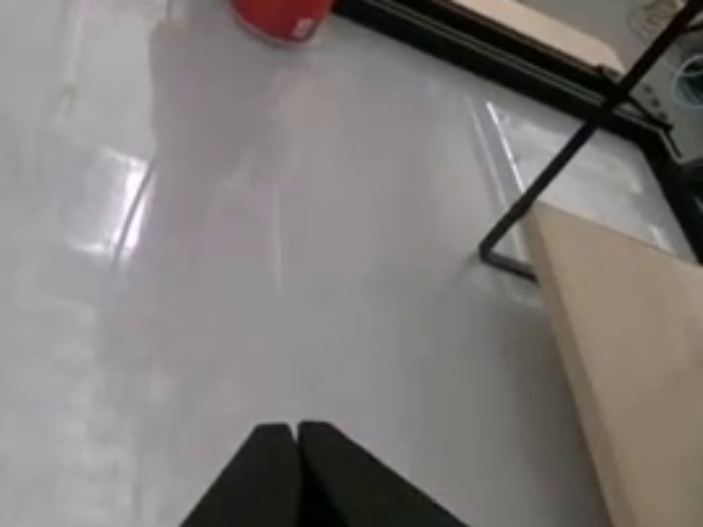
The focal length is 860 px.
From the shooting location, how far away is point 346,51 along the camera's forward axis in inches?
24.91

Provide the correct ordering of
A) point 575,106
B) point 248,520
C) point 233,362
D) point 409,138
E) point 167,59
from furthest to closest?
point 575,106
point 409,138
point 167,59
point 233,362
point 248,520

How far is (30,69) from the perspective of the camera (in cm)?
43.6

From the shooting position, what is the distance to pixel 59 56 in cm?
45.6

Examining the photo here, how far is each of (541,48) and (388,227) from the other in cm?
34.2

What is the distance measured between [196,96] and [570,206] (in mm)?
286

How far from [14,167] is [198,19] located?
220 millimetres

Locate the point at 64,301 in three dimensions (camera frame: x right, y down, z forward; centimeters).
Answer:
(-12.0, 1.6, 34.1)

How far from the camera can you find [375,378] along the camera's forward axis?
40.9 centimetres

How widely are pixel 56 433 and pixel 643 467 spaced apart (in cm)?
25.0

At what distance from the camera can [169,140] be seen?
0.454m

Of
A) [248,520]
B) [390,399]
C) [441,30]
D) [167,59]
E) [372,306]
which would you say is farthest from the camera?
[441,30]

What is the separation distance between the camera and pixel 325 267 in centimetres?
44.6

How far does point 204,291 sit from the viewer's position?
0.388 m

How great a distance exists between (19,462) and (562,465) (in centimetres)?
26.8

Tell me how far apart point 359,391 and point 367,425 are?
0.019 metres

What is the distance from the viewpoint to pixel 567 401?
1.555ft

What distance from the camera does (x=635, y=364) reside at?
0.440 m

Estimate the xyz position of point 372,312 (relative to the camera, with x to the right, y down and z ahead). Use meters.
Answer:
(0.009, 0.025, 0.441)

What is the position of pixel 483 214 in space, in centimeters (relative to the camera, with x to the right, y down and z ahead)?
(8.1, -3.0, 56.8)

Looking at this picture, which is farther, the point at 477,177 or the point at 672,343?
the point at 477,177

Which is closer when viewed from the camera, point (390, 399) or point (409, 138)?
point (390, 399)
